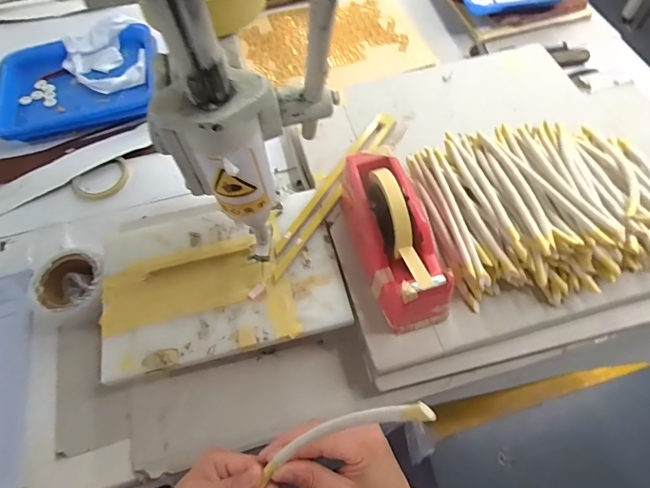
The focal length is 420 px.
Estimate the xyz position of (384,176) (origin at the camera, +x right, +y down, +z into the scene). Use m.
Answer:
(0.064, -0.073, 0.452)

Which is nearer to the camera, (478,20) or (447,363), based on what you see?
(447,363)

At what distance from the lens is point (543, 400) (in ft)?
3.972

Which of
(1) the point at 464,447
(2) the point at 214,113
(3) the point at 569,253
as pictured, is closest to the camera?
(2) the point at 214,113

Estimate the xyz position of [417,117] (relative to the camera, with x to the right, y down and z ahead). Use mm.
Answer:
(143, -194, 642)

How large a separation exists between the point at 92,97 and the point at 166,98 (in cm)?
53.5

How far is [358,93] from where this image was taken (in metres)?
0.671

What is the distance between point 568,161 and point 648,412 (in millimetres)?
1167

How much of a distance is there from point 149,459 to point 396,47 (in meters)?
0.776

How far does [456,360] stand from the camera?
1.620ft

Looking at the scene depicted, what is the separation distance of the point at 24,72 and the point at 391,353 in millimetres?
787

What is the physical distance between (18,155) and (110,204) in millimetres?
193

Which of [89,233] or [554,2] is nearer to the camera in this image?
[89,233]

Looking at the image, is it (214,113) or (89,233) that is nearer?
(214,113)

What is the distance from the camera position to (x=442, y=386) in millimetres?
514

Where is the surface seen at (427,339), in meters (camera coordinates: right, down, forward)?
(0.117, 0.110, 0.479)

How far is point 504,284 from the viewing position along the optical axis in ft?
1.641

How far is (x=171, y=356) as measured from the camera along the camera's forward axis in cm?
48.0

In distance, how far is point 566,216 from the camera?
466 mm

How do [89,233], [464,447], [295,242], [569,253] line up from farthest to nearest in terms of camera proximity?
1. [464,447]
2. [89,233]
3. [295,242]
4. [569,253]

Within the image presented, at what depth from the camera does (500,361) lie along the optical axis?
51.1cm

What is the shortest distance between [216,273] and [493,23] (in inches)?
27.50

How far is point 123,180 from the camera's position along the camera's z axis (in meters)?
0.667
